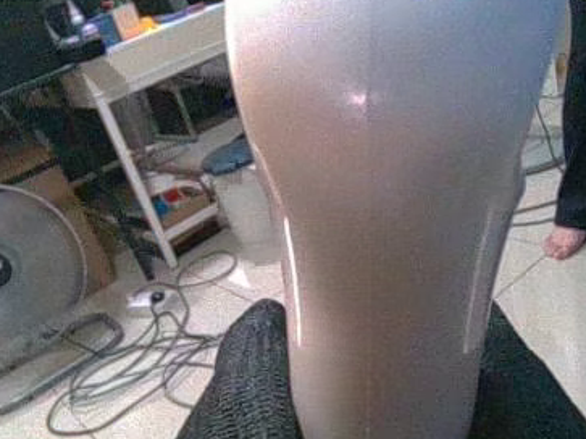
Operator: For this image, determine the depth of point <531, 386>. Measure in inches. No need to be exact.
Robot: about 3 in
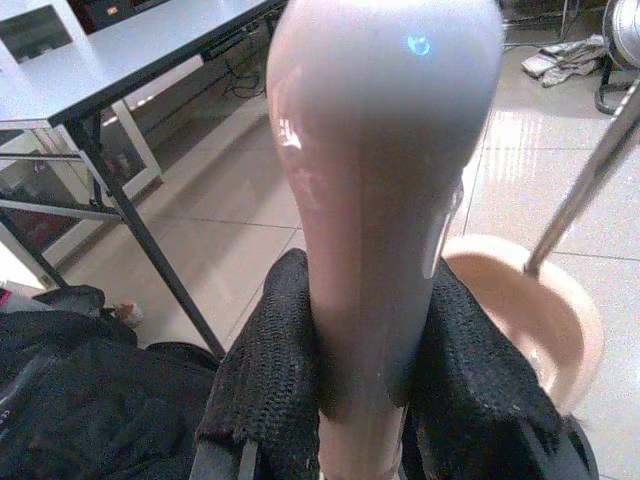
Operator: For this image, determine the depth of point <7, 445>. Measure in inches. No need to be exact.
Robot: about 30 in
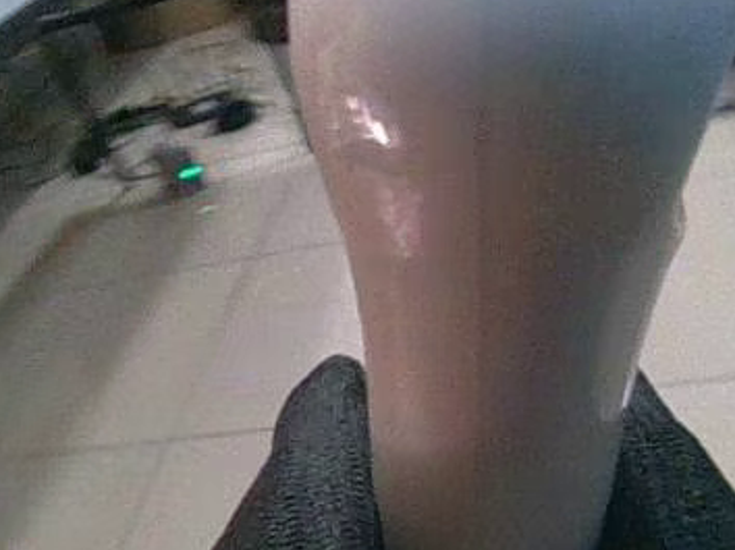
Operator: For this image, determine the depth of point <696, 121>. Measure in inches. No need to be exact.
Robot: about 2 in
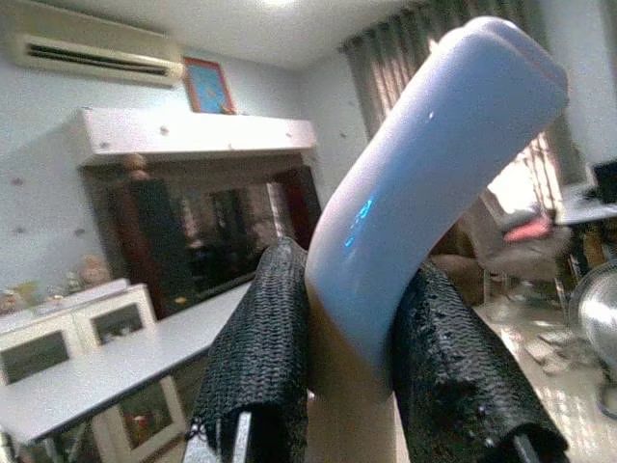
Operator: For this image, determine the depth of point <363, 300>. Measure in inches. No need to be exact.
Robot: about 3 in
